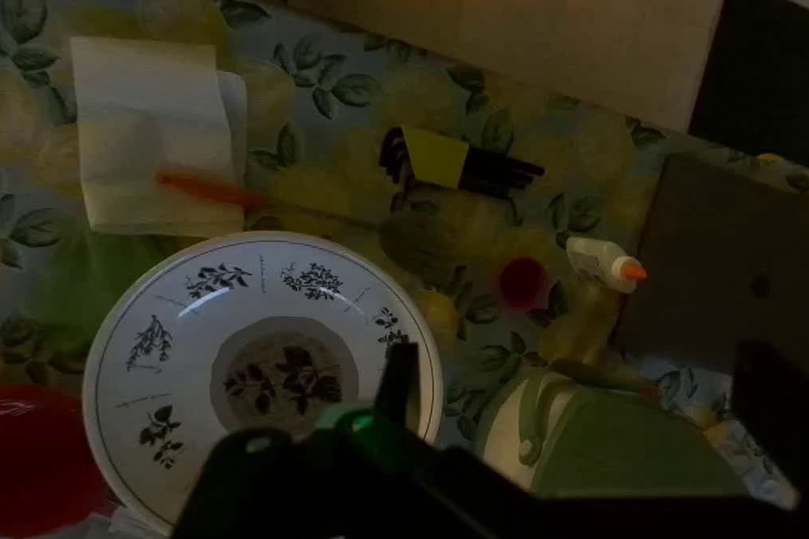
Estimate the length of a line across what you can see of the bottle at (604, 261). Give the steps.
Real size: about 4.5 cm
Opposite edges: (597, 280), (613, 243)
Size in the image = sqrt((613 - 597)^2 + (280 - 243)^2) = 40 px
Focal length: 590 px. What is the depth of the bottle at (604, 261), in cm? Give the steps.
Distance = focal length * real size / size in the image = 590 * 4.5 / 40 = 66.4 cm
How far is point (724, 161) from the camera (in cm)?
74.2
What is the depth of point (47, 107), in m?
0.536
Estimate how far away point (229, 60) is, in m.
0.570
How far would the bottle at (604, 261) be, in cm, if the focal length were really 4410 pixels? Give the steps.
Distance = focal length * real size / size in the image = 4410 * 4.5 / 40 = 496.1 cm
